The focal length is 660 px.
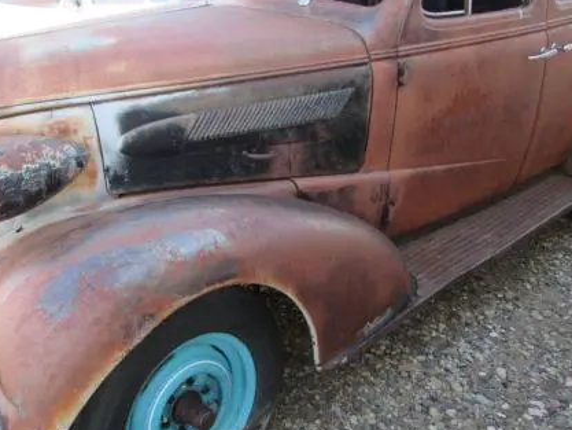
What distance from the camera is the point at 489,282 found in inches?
138

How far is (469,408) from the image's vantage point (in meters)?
2.60

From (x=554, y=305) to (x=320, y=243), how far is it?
171cm

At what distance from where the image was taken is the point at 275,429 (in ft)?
8.07

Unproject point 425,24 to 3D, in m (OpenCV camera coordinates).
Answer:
(0.55, -0.75, 2.63)

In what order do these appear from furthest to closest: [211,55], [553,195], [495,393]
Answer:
[553,195] → [495,393] → [211,55]

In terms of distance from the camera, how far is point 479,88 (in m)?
2.88

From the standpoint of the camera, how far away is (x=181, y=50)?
88.2 inches

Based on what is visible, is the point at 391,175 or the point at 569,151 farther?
the point at 569,151

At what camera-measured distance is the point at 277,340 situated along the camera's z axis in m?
2.20

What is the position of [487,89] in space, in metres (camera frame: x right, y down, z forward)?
(0.87, -0.54, 2.93)

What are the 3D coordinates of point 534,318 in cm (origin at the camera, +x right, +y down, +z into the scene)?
(117, 49, 321)

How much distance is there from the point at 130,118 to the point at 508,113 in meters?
1.84

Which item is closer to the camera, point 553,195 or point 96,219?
point 96,219

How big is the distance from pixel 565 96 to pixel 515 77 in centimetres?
57

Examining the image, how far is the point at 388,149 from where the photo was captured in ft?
8.66

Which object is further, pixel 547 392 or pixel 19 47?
pixel 547 392

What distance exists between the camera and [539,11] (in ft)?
10.3

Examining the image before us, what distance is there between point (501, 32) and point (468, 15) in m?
0.20

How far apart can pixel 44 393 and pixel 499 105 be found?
7.53 ft

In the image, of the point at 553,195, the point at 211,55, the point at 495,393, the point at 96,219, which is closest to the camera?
the point at 96,219

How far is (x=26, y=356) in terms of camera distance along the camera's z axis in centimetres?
163

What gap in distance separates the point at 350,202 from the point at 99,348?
1221 millimetres
